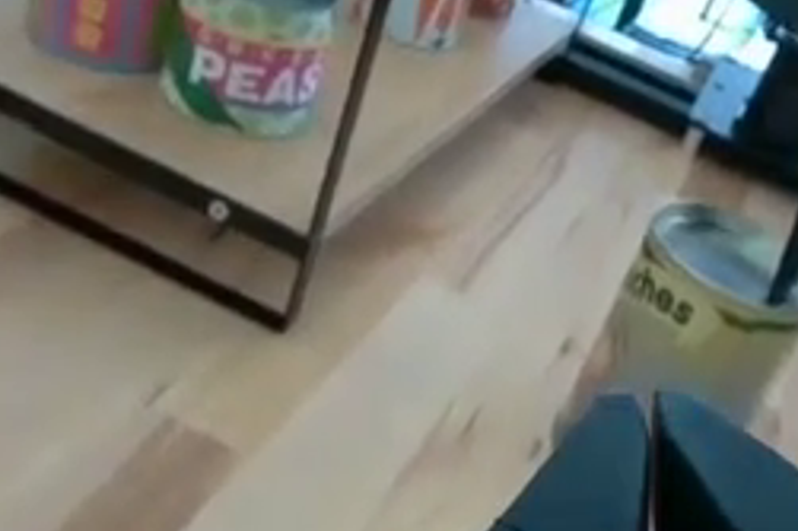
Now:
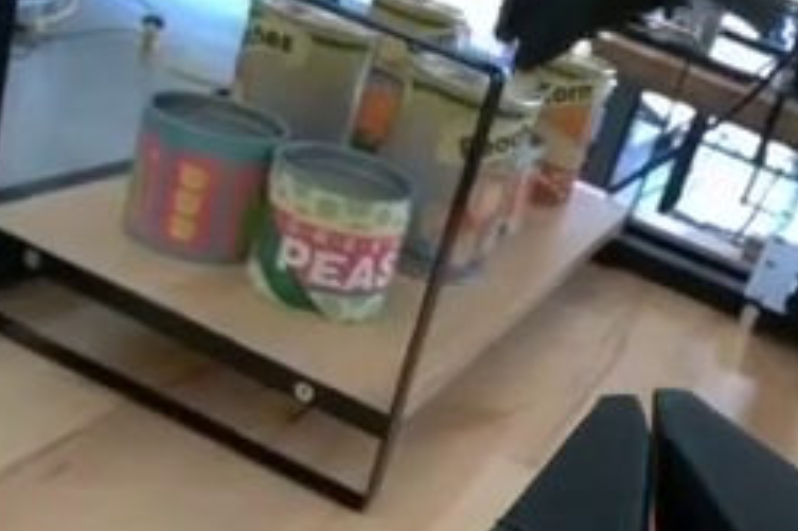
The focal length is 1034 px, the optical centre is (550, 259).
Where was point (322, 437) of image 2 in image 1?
[240, 254]
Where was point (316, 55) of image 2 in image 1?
out of view
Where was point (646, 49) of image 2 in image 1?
out of view
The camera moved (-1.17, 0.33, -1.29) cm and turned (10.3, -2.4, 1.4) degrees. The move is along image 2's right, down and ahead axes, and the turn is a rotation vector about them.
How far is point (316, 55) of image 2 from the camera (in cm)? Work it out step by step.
Match in image 1: out of view, so can't triangulate
Estimated depth ~ 51.4 cm
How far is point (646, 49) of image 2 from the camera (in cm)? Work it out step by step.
Match in image 1: out of view, so can't triangulate
Estimated depth ~ 204.6 cm
